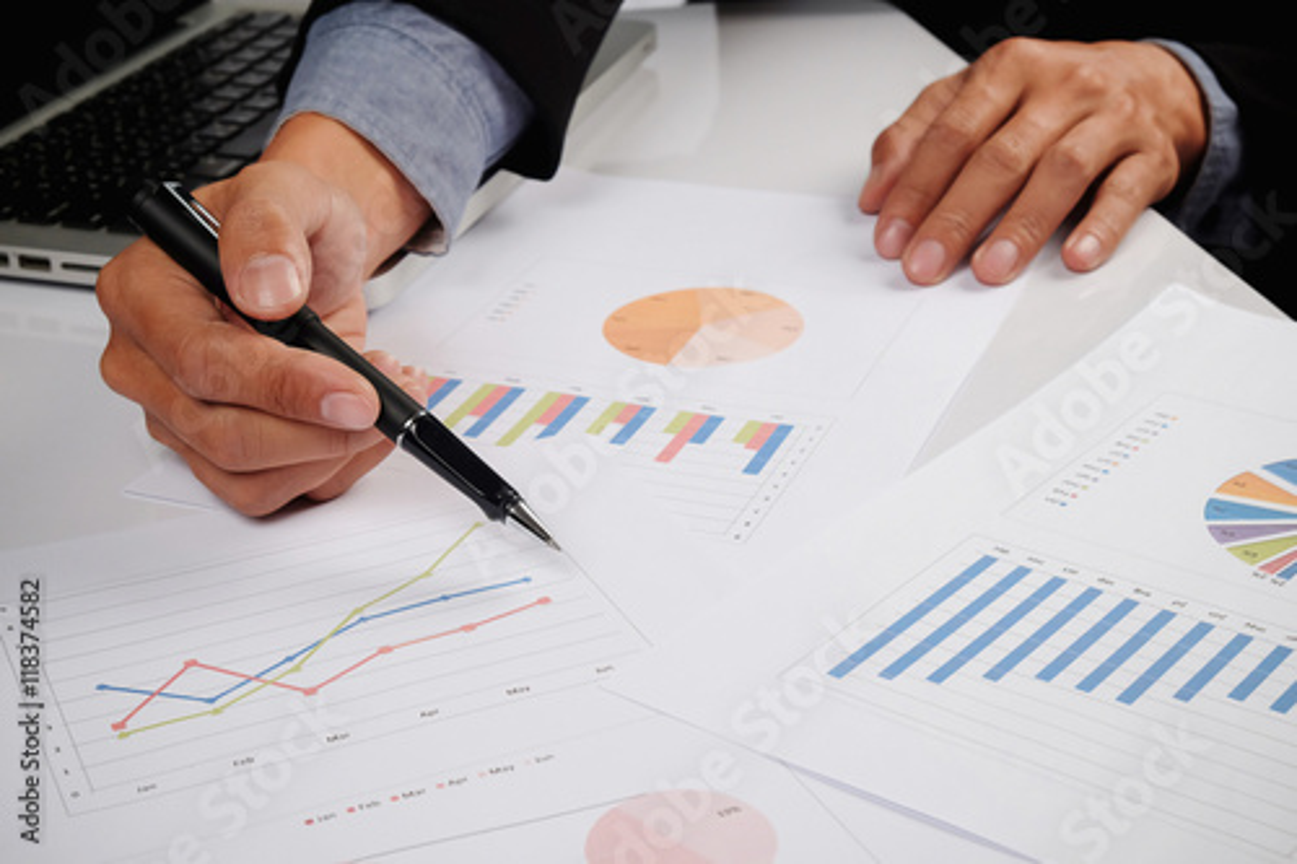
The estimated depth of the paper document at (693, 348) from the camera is 66.2 centimeters.
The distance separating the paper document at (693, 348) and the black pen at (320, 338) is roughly 13.2 centimeters.
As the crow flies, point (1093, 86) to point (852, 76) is 15.7 centimeters.
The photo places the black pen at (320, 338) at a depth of 59.3 centimeters.
